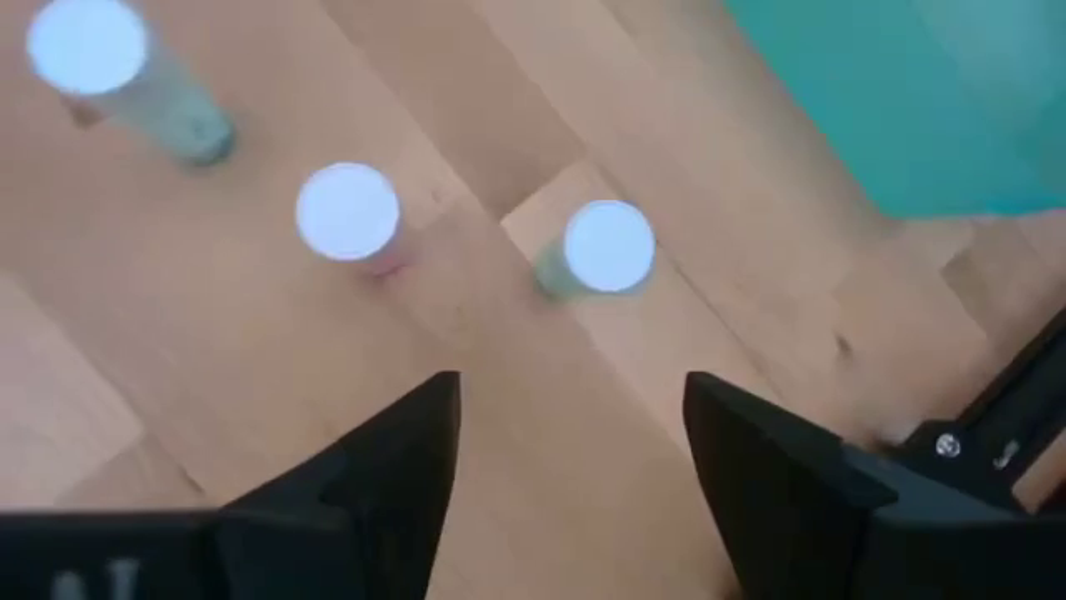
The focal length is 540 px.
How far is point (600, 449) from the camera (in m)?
0.201
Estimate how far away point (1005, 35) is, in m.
0.242
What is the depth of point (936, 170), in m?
0.194
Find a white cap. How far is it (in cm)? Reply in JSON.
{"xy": [608, 240], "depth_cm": 14.4}
